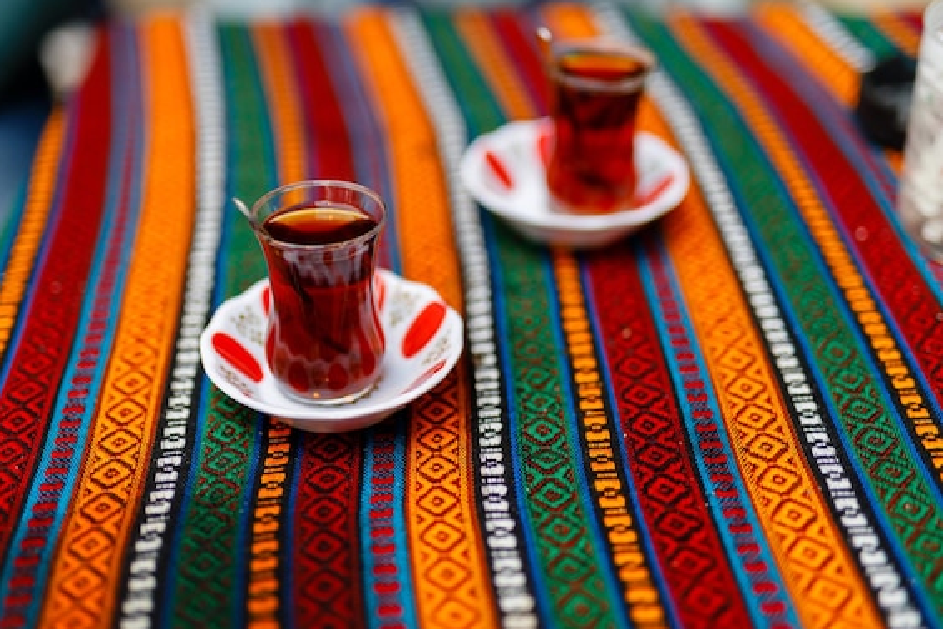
What's larger, the tulip-shaped tea glass located at (321, 288) or the second white saucer located at (528, 190)?
A. the second white saucer B. the tulip-shaped tea glass
A

How much length does the white saucer located at (399, 373) have?
A. 0.223 m B. 0.957 m C. 0.462 m D. 0.108 m
D

Not the pixel distance, the real one: how far is the second white saucer located at (528, 190) from the white saucer located at (399, 373)?
A. 0.082 m B. 0.171 m
B

